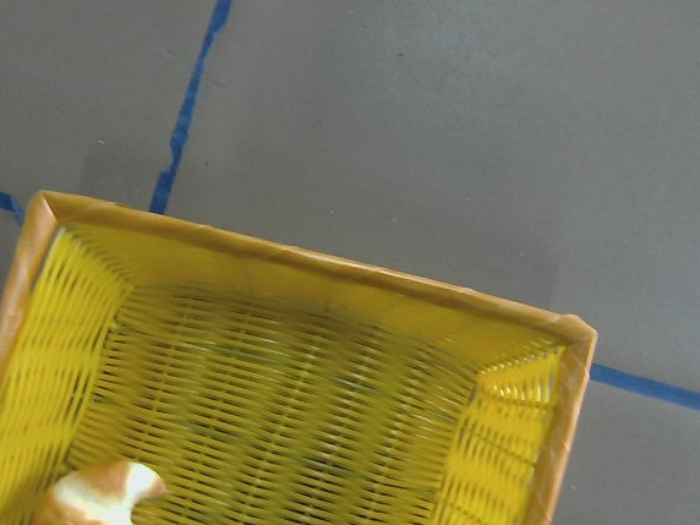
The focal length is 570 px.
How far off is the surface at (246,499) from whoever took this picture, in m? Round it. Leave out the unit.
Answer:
0.33
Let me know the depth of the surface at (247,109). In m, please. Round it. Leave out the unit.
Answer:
0.35
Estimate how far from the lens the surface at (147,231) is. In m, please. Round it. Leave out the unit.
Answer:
0.28
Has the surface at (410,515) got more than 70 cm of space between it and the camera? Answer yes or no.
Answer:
no
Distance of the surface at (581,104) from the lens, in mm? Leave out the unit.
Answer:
354
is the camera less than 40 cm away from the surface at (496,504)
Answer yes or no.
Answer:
yes
